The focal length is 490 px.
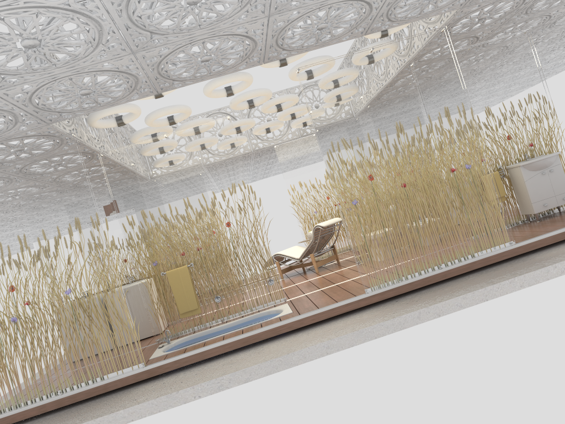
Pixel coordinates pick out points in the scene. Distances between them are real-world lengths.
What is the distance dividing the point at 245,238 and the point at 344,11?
3.05m

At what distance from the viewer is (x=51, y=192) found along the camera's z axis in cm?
515

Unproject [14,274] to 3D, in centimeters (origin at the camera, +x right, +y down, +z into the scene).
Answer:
(-279, 65, 509)

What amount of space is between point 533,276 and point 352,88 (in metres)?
2.71

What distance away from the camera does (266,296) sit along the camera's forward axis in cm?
653

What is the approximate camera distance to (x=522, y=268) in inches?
199

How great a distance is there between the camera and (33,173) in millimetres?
5142

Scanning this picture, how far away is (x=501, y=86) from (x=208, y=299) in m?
5.02

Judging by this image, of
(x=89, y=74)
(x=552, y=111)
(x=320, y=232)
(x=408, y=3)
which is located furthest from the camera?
(x=320, y=232)

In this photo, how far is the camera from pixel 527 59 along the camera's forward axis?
695cm

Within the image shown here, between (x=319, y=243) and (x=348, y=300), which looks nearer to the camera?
(x=348, y=300)

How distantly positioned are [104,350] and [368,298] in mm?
2871

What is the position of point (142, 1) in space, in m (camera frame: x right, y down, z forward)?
(-0.97, -1.46, 3.40)

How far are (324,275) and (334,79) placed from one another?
347cm

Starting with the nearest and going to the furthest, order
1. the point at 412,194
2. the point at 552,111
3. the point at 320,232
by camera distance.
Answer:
1. the point at 412,194
2. the point at 552,111
3. the point at 320,232

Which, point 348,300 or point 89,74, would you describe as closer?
point 89,74

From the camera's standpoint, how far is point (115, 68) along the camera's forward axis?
4.39 meters

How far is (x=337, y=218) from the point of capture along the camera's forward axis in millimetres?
8554

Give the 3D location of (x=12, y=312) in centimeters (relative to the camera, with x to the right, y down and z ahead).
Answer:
(-279, 104, 507)

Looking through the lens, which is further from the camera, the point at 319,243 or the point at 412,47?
the point at 319,243

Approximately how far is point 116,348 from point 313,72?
3.64m

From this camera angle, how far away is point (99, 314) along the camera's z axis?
514 cm

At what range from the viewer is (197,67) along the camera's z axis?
4.97m
